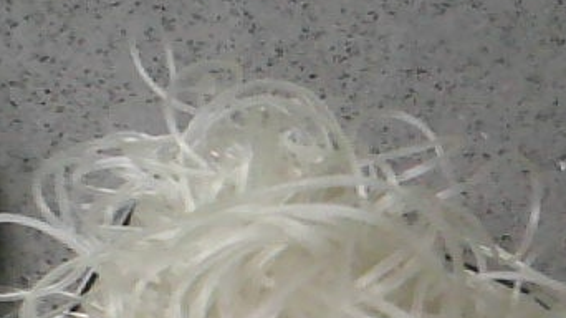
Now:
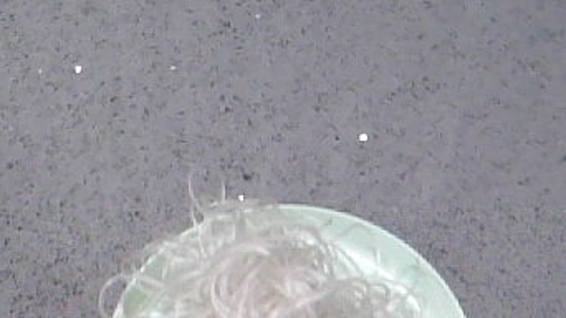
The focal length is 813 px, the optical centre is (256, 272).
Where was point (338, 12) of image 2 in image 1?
out of view
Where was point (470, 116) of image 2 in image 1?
out of view
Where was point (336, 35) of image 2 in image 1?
out of view
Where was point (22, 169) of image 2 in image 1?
out of view
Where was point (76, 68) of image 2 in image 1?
out of view
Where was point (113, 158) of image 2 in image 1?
out of view
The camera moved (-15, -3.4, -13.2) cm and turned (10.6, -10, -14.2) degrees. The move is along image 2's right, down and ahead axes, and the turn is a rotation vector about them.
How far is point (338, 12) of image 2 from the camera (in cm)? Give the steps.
In image 1: out of view, so can't triangulate
Depth ≈ 57.3 cm
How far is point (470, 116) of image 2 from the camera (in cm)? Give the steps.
In image 1: out of view, so can't triangulate
Depth ≈ 52.3 cm
